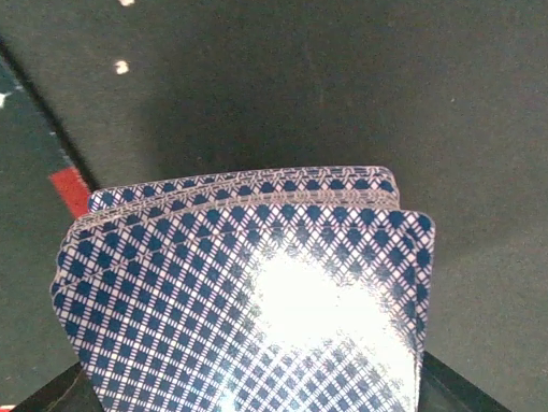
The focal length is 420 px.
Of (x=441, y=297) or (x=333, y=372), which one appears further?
(x=441, y=297)

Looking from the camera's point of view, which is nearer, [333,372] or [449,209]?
[333,372]

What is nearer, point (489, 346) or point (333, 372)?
point (333, 372)

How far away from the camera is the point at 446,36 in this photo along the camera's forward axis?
89 millimetres

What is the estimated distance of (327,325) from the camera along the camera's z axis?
0.234 ft

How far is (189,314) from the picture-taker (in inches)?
2.73

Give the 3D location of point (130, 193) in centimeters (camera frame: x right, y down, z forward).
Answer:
(-2.6, -0.2, 7.6)

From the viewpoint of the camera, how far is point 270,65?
0.09 m

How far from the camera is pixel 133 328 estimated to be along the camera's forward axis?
0.226 ft

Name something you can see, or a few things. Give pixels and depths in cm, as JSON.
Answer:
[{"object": "cards", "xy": [250, 328], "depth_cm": 7.1}]

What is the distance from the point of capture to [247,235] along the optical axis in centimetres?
6.6

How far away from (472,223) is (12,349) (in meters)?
0.13

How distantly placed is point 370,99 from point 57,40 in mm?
69

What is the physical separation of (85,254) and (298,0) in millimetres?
64

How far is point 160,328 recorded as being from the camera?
0.228ft

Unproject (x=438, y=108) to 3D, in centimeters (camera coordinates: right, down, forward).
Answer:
(3.6, -2.1, 9.5)

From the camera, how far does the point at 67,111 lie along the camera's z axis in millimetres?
95

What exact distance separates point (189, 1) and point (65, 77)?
0.107 feet
